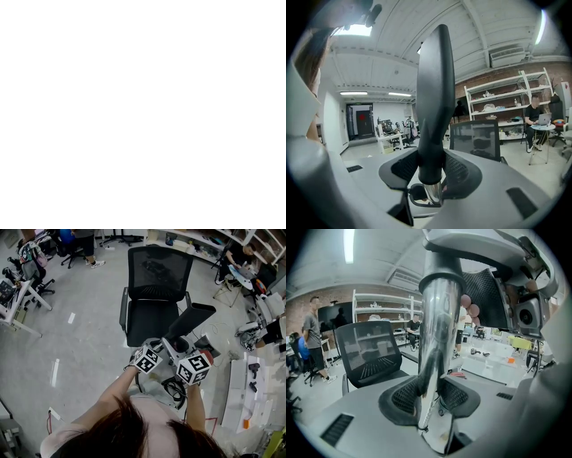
Operator: Ranking pixel 388,287 and pixel 413,293 by distance from the camera, which comes out farther? Tell me briefly.
Robot: Pixel 413,293 sits farther back.
Operator: Compute the norm of the vector from pixel 401,328 to pixel 388,287. Give it in m. Tell me briefly.
Robot: Roughly 1.95 metres.
Operator: Which one is closer up, pixel 409,350 or pixel 404,304? Tell me briefly.
Robot: Pixel 409,350, by the look of it.
Operator: Which is nearer to us in this shot, pixel 465,358 or pixel 475,372? Tell me briefly.
Robot: The closer one is pixel 475,372.
Operator: Camera distance of pixel 401,328? Give it in m. Tell me briefly.
Robot: It's roughly 2.97 metres from the lens.
